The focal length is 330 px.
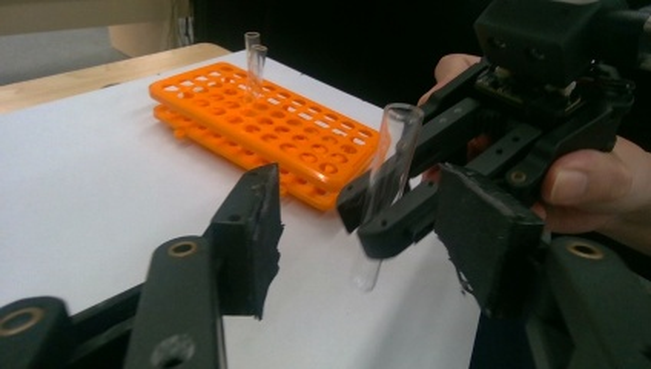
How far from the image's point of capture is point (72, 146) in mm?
332

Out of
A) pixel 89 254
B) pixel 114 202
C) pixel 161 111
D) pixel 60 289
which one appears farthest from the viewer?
pixel 161 111

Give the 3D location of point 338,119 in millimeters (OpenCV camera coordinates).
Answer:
(15, -76, 387)

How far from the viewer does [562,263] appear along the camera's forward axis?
6.2 centimetres

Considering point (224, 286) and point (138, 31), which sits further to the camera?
point (138, 31)

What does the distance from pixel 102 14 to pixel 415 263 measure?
1722 mm

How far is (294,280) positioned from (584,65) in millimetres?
226

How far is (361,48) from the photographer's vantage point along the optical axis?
1135 mm

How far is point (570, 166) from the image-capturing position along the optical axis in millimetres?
134

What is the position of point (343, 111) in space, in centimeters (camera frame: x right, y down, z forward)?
(2.7, -11.1, 50.4)

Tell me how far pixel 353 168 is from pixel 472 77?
161 mm

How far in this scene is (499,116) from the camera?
16.4cm

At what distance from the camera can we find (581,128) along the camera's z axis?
13.3 centimetres

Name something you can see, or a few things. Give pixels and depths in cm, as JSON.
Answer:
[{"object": "tube", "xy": [389, 188], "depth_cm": 13.8}, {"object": "orange rack", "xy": [261, 116], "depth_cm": 35.7}]

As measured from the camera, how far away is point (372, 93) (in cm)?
117.4

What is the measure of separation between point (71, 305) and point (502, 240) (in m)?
0.26

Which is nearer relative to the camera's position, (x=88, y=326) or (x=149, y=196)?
(x=88, y=326)

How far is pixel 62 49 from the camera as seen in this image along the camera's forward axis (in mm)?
1830
